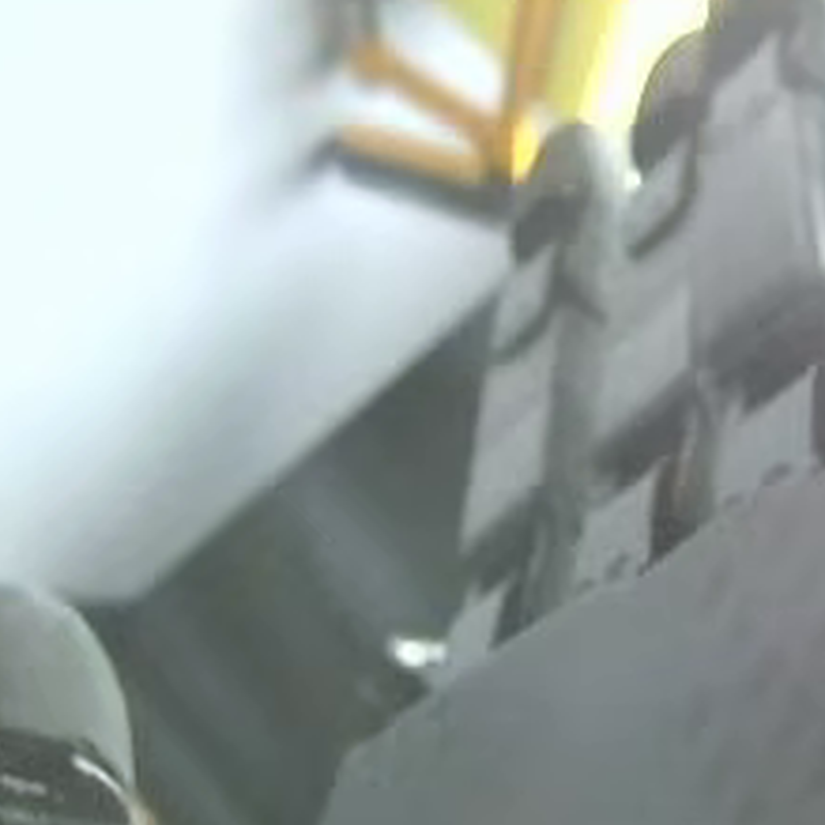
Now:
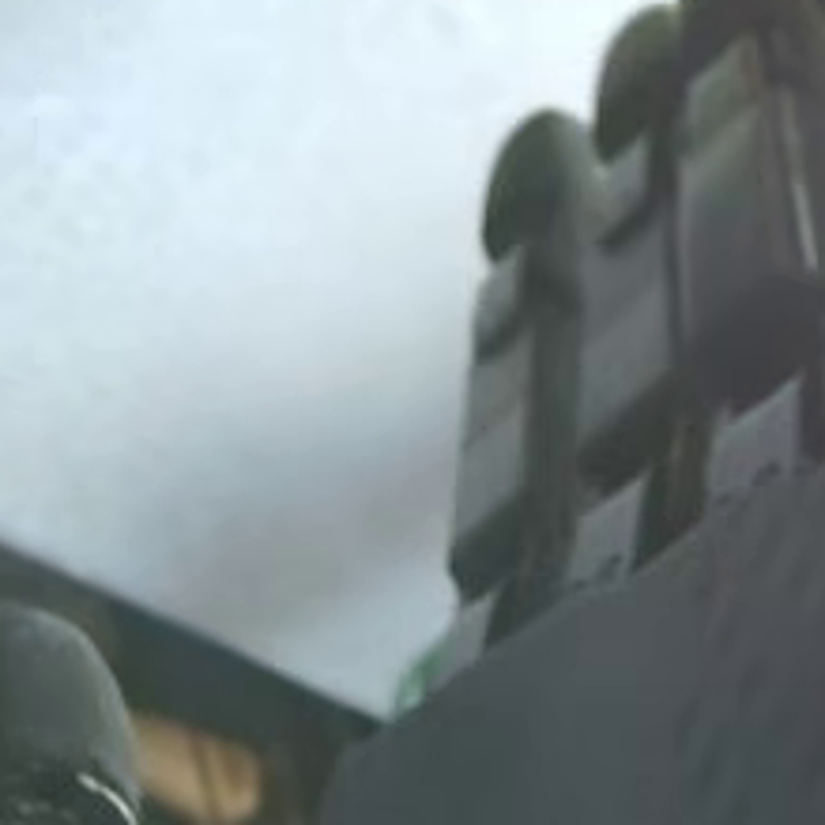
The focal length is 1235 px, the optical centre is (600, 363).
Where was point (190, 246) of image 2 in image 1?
out of view
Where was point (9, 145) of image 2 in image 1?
out of view
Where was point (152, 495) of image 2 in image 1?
out of view
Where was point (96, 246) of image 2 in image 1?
out of view
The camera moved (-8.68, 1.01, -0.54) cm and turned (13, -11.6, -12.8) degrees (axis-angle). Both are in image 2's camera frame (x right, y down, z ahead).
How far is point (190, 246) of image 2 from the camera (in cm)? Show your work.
In image 1: out of view, so can't triangulate
Estimated depth ≈ 29.8 cm
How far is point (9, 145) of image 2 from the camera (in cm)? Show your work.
In image 1: out of view, so can't triangulate
Estimated depth ≈ 25.2 cm
